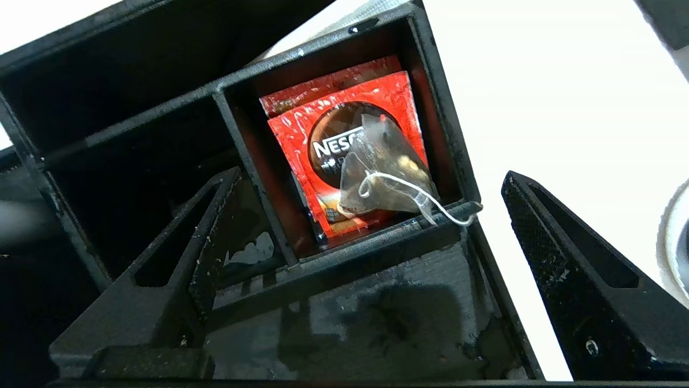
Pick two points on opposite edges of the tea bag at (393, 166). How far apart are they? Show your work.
Actual span ~ 3.8 cm
Edges: (389, 210), (397, 125)
Span in the image = sqrt((397 - 389)**2 + (210 - 125)**2) = 85 px
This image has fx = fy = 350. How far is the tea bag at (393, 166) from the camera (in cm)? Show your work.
Distance = focal length * actual span / span in the image = 350 * 3.8 / 85 = 15.6 cm
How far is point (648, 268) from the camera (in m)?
0.20
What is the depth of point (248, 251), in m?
0.20
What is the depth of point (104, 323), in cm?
7.0
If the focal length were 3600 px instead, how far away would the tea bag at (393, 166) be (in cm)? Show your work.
Distance = focal length * actual span / span in the image = 3600 * 3.8 / 85 = 160.9 cm
